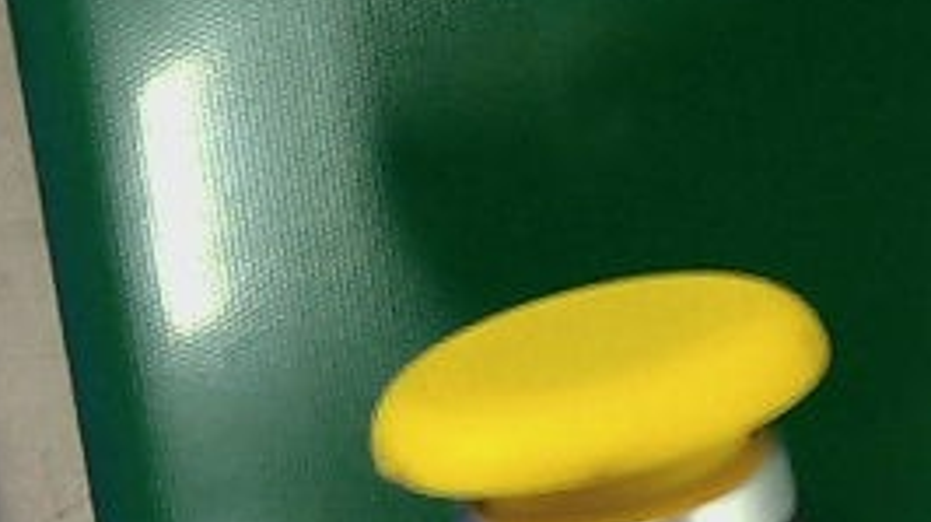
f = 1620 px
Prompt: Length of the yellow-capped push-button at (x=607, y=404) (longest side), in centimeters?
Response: 4.3 cm

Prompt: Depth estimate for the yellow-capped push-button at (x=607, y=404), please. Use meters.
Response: 0.141 m

